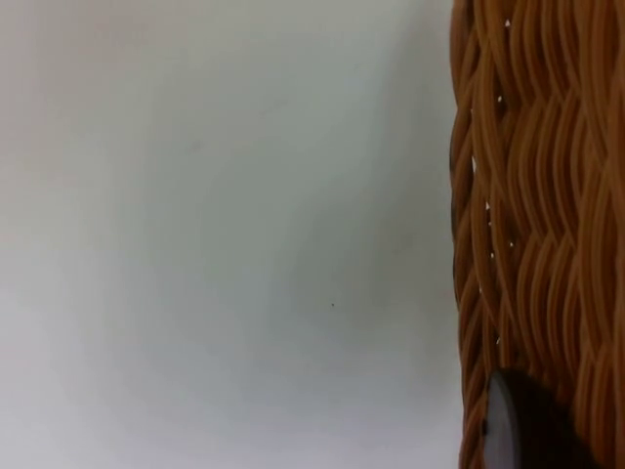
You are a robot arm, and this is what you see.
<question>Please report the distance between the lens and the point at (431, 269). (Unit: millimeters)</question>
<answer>about 358 mm</answer>
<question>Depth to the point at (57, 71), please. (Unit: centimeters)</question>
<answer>about 26.6 cm</answer>
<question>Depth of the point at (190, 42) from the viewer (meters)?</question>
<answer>about 0.297 m</answer>
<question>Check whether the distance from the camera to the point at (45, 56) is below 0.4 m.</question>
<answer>yep</answer>
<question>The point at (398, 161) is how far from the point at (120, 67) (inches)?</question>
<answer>about 6.3 in</answer>
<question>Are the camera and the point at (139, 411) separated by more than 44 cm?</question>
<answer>nope</answer>
